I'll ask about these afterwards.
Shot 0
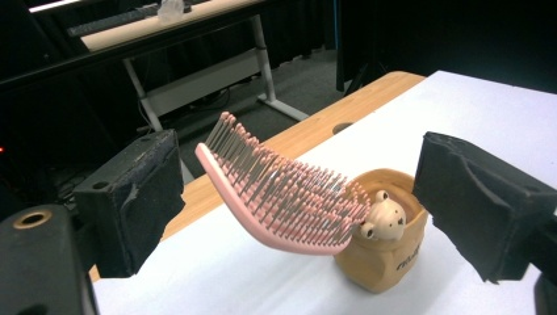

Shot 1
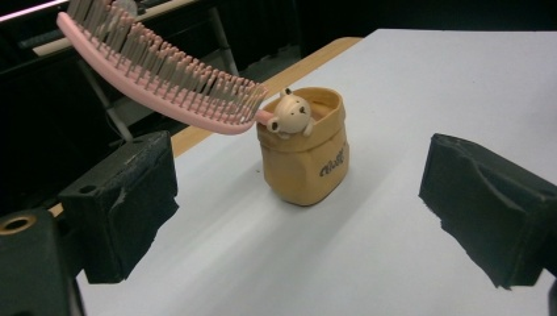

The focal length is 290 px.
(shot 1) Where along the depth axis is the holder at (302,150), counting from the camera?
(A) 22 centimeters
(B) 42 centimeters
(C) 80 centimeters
A

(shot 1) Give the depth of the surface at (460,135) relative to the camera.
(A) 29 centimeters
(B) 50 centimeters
A

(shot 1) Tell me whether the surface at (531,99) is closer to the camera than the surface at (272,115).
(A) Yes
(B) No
B

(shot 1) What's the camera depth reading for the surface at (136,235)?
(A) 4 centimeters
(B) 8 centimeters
B

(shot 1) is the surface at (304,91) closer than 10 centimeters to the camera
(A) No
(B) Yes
A

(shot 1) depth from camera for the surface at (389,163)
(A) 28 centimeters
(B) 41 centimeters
A

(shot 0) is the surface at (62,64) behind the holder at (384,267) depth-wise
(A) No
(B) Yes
B

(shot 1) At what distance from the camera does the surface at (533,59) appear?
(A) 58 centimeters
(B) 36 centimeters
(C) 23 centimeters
B

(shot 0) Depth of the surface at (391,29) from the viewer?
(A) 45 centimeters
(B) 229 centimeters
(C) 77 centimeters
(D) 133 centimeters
D

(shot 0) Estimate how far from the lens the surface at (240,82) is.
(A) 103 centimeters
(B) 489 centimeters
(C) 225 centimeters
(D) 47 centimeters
C

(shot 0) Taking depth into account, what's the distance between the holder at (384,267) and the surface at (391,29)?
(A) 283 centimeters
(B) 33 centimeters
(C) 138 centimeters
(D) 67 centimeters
C

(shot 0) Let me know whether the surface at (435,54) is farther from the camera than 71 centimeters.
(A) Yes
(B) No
A

